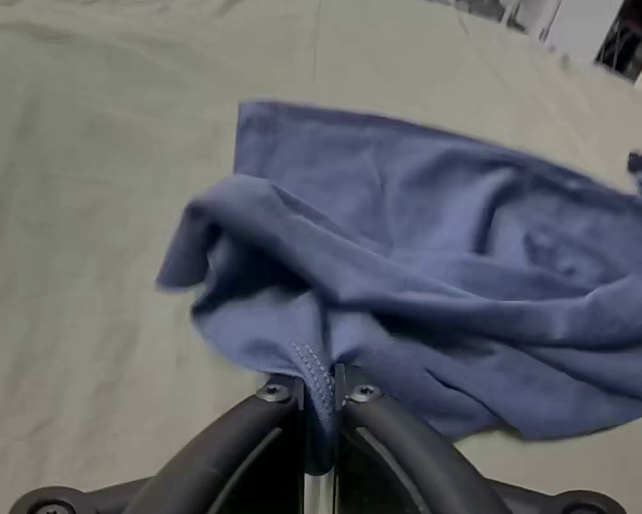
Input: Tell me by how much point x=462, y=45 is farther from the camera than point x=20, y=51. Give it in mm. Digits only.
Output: 229
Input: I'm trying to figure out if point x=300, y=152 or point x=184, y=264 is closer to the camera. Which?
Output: point x=184, y=264
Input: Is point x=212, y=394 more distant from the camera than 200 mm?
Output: no
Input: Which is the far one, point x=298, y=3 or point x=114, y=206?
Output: point x=298, y=3
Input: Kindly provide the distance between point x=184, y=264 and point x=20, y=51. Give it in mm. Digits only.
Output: 368
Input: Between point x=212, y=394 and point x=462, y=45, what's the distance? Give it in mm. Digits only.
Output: 598
